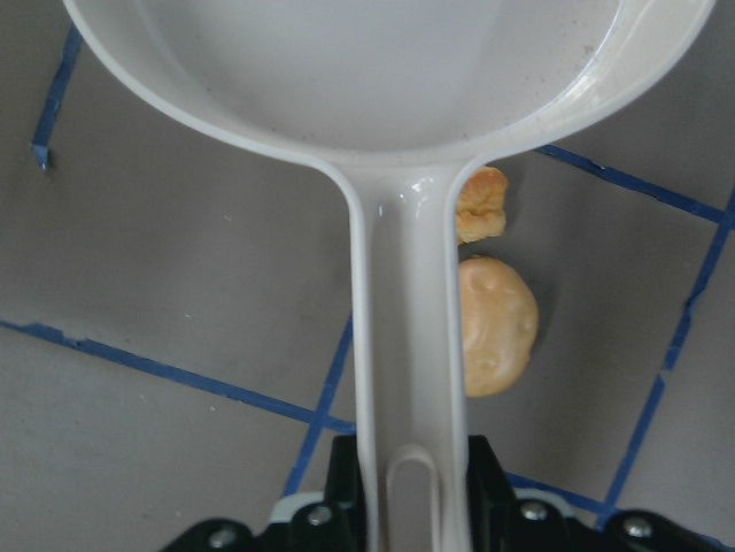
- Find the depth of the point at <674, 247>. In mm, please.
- 410 millimetres
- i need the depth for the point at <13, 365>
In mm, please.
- 385 millimetres
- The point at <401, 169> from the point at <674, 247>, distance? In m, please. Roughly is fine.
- 0.33 metres
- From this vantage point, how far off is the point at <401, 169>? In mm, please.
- 165 millimetres
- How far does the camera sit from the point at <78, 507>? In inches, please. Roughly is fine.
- 16 inches
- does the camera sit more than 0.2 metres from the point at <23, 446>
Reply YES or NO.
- YES
